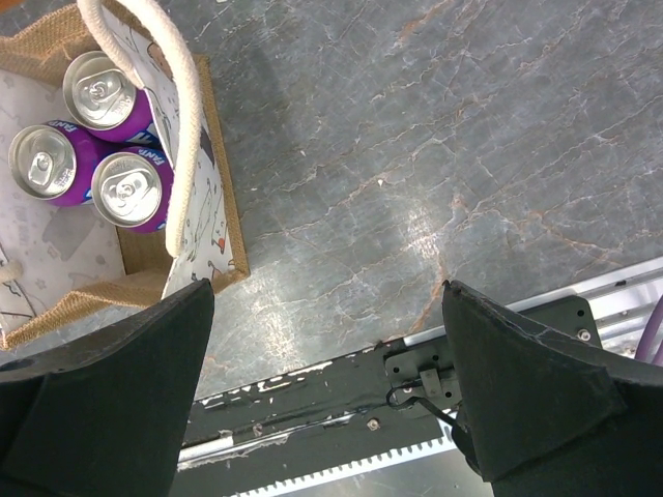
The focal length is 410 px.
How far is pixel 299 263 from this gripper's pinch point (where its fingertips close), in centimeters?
25.6

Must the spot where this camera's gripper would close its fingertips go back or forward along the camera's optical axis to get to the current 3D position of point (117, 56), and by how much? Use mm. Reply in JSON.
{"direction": "forward", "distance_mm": 76}

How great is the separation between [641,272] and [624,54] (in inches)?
7.76

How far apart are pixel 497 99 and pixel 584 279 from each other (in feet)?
0.614

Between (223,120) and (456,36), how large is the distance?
0.230 m

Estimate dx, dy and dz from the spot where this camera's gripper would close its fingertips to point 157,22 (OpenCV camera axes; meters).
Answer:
(-0.068, -0.108, 0.011)

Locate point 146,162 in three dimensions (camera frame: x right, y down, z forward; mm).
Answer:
(-131, -62, 286)

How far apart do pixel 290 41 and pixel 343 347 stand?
30.0cm

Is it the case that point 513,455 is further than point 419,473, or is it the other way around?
point 419,473

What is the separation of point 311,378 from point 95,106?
1.010ft

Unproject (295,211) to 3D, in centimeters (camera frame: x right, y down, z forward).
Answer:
(-3.5, -3.7, 39.7)

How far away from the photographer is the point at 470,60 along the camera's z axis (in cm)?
36.3

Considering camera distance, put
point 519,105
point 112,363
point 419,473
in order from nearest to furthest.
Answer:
1. point 112,363
2. point 519,105
3. point 419,473

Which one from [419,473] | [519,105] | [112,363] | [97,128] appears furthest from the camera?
[419,473]

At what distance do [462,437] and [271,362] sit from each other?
0.649 feet

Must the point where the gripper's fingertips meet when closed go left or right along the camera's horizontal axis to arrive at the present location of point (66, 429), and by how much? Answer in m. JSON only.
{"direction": "left", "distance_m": 0.042}

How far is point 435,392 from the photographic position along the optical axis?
0.395 meters

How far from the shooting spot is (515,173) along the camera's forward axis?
0.373m

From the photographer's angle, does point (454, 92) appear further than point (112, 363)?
Yes

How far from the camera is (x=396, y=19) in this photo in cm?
36.4

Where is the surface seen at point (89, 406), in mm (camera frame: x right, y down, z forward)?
(-44, 28, 73)

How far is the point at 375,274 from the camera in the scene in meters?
0.398

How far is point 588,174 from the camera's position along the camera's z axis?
367 millimetres

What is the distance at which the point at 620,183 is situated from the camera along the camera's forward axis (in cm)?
36.5

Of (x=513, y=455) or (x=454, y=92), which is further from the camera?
(x=454, y=92)

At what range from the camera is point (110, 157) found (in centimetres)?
28.8

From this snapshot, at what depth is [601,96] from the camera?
357mm
